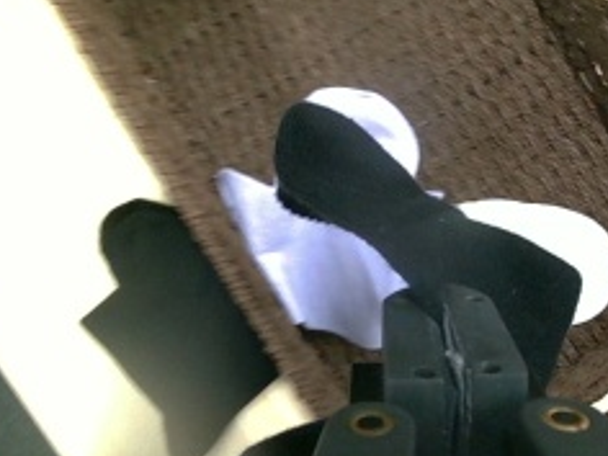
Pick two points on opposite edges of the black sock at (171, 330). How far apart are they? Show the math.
Actual span: about 14.6 cm
Opposite edges: (103, 226), (229, 418)
Span in pixels = sqrt((229 - 103)^2 + (418 - 226)^2) = 230 px
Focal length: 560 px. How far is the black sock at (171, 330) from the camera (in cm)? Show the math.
Distance from the camera = focal length * actual span / span in pixels = 560 * 14.6 / 230 = 35.5 cm
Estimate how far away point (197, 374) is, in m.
0.363
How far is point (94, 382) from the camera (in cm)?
36.5
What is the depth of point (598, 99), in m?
0.369
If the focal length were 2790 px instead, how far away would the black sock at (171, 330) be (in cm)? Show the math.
Distance from the camera = focal length * actual span / span in pixels = 2790 * 14.6 / 230 = 177.1 cm
